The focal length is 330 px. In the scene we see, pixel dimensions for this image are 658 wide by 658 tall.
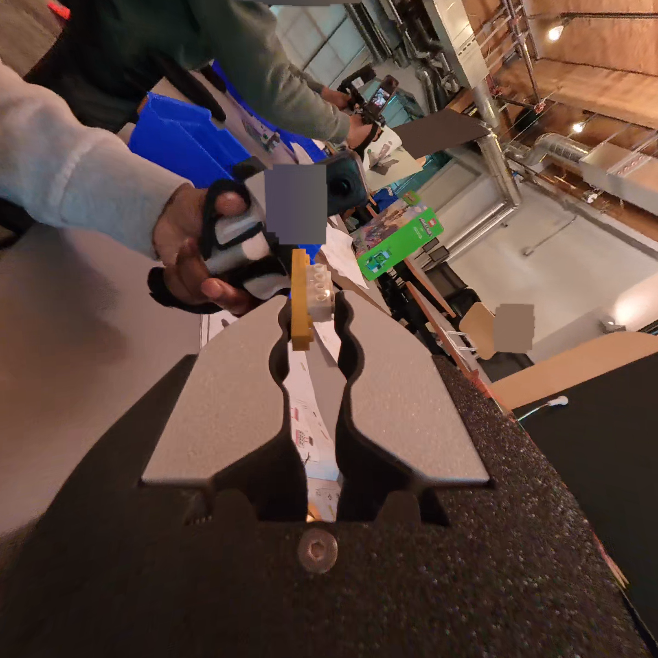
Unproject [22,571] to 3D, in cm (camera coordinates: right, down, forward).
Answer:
(-4.7, 3.7, 4.9)

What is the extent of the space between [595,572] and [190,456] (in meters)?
0.071

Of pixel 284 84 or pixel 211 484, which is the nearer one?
pixel 211 484

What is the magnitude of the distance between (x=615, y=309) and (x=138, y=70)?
18.267ft

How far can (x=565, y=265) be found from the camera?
15.742ft

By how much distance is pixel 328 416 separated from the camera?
1.458 feet

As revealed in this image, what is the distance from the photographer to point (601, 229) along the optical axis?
15.438 ft

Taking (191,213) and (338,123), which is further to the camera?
(338,123)

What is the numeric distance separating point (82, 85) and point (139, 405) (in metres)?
0.975

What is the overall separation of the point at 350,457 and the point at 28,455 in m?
0.204

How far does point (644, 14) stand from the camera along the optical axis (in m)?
2.781

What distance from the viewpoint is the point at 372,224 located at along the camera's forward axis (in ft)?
3.532

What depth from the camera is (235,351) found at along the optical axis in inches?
3.70

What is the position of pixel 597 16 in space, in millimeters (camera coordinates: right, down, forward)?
(2517, -2953, 3129)

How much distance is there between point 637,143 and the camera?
11.957 feet

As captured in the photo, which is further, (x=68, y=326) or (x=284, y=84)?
(x=284, y=84)

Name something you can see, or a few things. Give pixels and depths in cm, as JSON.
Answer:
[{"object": "green box", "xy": [398, 244], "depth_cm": 96.0}, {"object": "white instruction sheet", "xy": [311, 415], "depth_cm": 41.0}]

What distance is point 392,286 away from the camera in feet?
9.538
